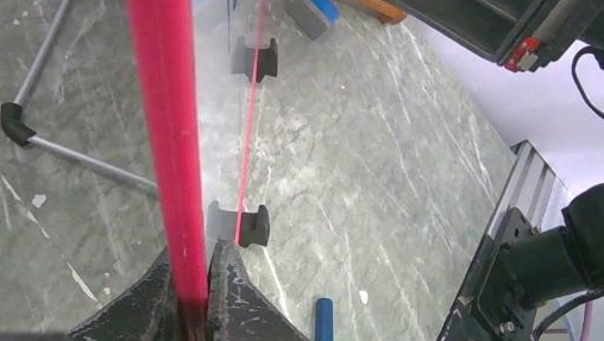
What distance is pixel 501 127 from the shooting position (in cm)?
77.2

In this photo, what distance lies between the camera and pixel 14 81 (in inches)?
10.84

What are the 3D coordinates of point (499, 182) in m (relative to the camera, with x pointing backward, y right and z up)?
(-0.654, 0.233, -0.015)

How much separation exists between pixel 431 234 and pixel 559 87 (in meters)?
0.366

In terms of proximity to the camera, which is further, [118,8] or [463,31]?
[118,8]

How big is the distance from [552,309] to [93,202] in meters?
0.472

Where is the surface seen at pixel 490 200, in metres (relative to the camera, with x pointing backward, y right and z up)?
(-0.613, 0.209, -0.034)

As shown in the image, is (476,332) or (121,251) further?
(476,332)

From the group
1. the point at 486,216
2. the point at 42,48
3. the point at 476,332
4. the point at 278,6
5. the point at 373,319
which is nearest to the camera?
the point at 42,48

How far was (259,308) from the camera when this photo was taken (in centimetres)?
9.5

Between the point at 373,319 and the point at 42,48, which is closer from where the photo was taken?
the point at 42,48

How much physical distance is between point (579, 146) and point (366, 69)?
37.7 cm

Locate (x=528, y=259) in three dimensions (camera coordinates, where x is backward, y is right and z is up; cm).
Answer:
(-51.2, 20.9, -8.4)

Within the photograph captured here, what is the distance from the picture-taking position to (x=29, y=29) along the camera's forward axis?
29.9 centimetres

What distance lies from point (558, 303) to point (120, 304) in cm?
55.2

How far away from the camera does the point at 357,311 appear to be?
379 mm

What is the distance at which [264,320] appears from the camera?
89 millimetres

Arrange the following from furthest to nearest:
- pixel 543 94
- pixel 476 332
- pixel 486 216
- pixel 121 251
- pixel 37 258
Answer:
1. pixel 543 94
2. pixel 486 216
3. pixel 476 332
4. pixel 121 251
5. pixel 37 258

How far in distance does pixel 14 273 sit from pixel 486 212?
49.6 centimetres

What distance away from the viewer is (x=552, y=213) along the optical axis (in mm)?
712

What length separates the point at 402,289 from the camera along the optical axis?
0.427 m

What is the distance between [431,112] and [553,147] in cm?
26.3

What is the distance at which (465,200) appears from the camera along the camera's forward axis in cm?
57.3
